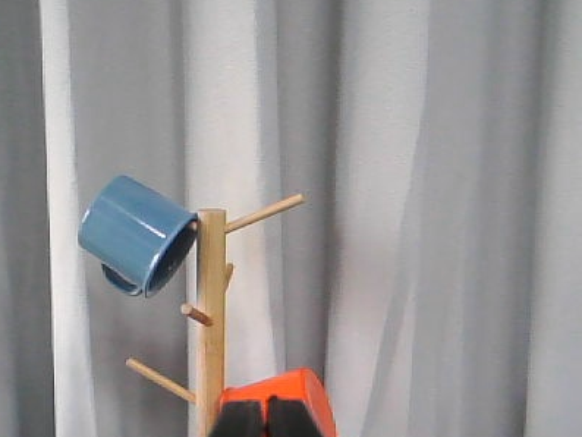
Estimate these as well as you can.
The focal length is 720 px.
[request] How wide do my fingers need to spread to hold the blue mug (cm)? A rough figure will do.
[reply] about 8 centimetres
